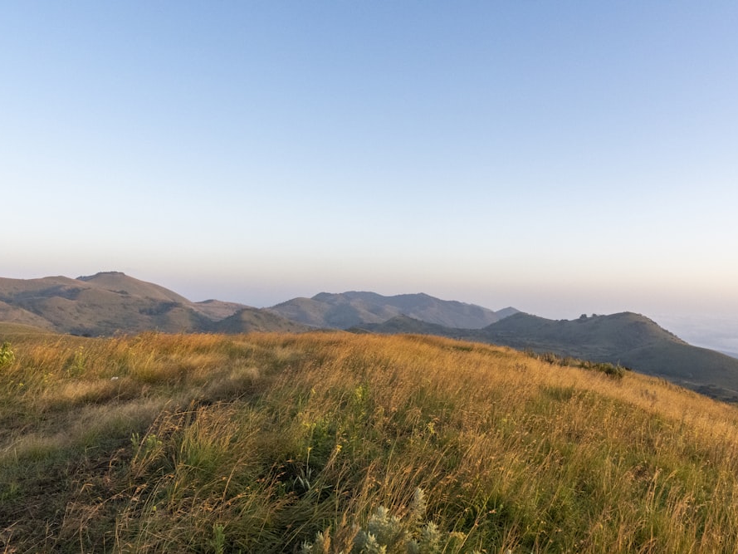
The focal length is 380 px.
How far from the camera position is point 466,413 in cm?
548

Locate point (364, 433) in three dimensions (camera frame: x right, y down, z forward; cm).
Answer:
(-4, 186, 453)

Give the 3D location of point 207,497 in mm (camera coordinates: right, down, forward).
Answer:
(-1222, 1684, 2936)

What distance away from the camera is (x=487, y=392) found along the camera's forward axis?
7214 millimetres

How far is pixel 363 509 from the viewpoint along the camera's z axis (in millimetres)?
2700

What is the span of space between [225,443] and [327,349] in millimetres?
7418

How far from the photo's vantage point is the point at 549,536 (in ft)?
10.3

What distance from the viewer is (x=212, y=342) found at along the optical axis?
36.4ft

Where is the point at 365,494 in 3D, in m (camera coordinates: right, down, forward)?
(-0.02, 1.64, 2.87)

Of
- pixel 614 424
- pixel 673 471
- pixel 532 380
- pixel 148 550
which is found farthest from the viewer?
pixel 532 380

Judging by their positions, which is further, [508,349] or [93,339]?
[508,349]

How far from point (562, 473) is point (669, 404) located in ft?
33.6

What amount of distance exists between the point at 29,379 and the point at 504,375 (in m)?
9.36

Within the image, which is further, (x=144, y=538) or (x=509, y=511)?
(x=509, y=511)

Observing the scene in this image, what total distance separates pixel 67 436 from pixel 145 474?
1.78 meters

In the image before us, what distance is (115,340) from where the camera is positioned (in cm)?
924

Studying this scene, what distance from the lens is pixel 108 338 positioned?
9.90 m

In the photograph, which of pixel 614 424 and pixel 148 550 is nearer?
pixel 148 550

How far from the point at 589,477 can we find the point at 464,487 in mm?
1887

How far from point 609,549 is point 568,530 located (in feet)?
1.14

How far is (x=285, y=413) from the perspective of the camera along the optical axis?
4.77 m

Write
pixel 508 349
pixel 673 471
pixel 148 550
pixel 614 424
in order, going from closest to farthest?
pixel 148 550, pixel 673 471, pixel 614 424, pixel 508 349

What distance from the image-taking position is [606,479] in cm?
405
